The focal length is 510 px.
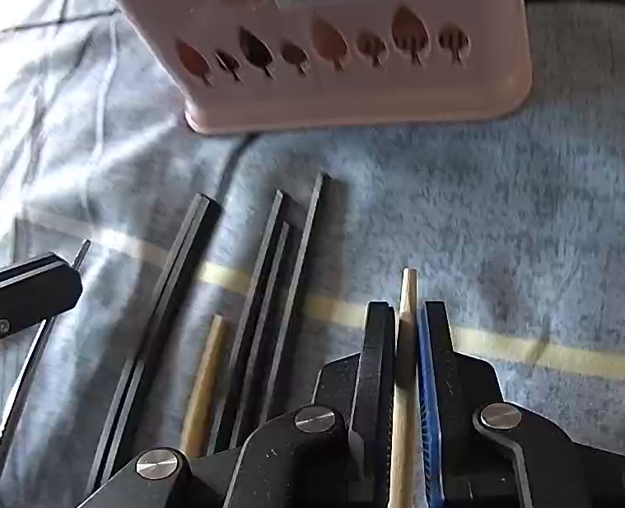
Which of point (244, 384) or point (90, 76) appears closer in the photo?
point (244, 384)

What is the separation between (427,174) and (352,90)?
0.042m

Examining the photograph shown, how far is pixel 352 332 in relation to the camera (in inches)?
5.89

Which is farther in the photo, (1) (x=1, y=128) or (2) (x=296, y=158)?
(1) (x=1, y=128)

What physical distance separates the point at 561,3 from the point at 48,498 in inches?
11.43

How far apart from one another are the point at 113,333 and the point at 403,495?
12.2cm

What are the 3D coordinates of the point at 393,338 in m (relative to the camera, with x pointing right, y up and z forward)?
(0.017, -0.018, 0.106)

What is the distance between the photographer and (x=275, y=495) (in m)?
0.063

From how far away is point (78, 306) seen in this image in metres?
0.193

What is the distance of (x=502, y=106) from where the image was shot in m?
0.163

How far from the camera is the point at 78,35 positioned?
303mm

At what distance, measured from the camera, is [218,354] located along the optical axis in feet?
0.527

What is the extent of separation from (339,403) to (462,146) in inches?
4.30

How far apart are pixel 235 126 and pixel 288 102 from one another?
27 mm

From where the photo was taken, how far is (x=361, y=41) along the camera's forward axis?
0.155 meters

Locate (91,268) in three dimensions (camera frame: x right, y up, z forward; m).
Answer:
(-0.092, -0.008, 0.198)

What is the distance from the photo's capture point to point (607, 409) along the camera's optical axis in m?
0.112

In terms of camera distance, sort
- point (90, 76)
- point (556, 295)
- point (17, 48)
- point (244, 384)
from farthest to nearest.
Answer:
1. point (17, 48)
2. point (90, 76)
3. point (244, 384)
4. point (556, 295)

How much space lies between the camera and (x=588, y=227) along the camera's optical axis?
0.445 feet

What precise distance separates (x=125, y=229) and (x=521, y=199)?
15.2 centimetres

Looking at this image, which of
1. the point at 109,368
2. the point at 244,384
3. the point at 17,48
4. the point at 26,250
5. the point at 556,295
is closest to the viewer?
the point at 556,295

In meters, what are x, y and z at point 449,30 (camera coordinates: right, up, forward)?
(0.041, 0.069, 0.143)

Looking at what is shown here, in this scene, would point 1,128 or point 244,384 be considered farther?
point 1,128
